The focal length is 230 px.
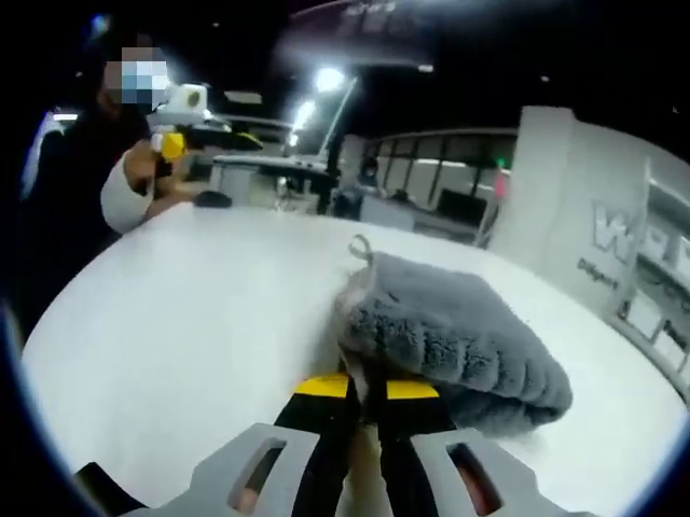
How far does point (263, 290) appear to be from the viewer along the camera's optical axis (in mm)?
199

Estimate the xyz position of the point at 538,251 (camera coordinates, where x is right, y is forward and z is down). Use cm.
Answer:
(190.3, 188.7, -18.3)

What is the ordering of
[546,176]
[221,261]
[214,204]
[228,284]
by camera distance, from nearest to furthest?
1. [228,284]
2. [221,261]
3. [214,204]
4. [546,176]

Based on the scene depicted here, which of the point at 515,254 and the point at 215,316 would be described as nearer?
the point at 215,316

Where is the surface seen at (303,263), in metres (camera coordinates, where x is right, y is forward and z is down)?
(-0.069, 0.280, -0.007)

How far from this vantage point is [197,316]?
13.8 cm

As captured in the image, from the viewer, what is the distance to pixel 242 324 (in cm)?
14.8

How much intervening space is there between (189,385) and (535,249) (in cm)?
269.6

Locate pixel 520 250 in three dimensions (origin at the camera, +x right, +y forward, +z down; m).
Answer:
(1.758, 2.057, -0.200)

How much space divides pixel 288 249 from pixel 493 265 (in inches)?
23.19

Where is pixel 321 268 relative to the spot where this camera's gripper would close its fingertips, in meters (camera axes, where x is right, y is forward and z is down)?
(-0.057, 0.151, -0.055)

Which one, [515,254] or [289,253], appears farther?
[515,254]

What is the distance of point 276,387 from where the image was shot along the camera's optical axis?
110mm

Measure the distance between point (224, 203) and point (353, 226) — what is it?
1.055 ft

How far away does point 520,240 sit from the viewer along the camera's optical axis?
204.9 cm

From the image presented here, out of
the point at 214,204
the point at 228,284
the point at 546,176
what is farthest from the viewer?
the point at 546,176

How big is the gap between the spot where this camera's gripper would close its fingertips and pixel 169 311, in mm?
157

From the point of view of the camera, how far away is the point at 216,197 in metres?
0.435

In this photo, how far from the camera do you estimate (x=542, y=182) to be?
5.739 feet

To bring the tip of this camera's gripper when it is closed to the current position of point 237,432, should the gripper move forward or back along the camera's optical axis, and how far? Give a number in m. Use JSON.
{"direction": "back", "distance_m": 0.052}

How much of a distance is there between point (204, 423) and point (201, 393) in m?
0.019

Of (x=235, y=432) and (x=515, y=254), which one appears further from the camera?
(x=515, y=254)

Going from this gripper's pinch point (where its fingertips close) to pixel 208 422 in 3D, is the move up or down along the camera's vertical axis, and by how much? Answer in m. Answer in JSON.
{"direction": "down", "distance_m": 0.019}

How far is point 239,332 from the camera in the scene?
0.140 metres

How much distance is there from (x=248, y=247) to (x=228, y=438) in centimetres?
25.5

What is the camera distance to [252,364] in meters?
0.119

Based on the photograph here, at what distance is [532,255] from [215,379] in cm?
268.1
